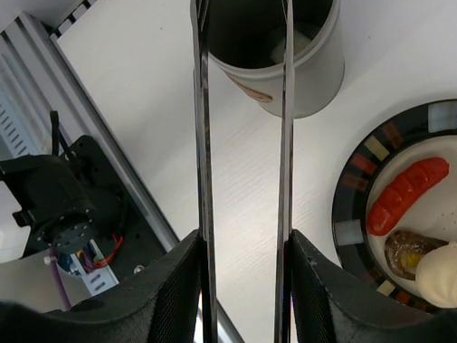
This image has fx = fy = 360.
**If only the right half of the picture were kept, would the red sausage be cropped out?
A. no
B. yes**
A.

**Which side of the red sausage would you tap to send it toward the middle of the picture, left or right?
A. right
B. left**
A.

